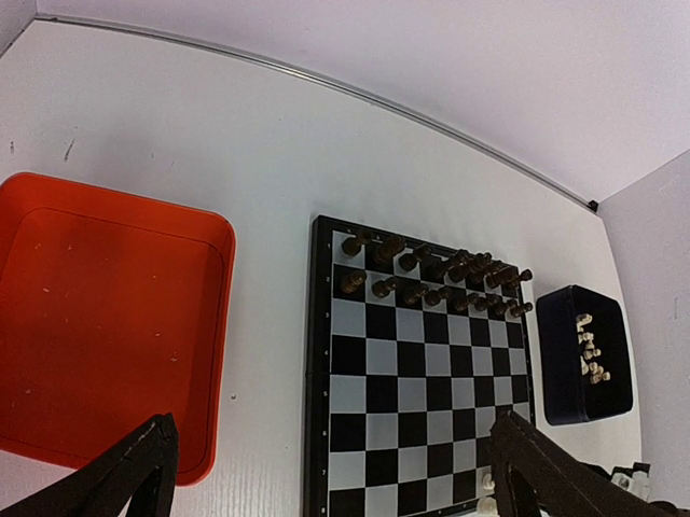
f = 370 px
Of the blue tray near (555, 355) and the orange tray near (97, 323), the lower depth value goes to the orange tray.
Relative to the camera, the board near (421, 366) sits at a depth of 317 mm.
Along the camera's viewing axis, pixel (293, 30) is 404 mm out.
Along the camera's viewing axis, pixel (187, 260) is 279 mm out.
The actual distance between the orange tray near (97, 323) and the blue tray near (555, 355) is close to 496 mm.
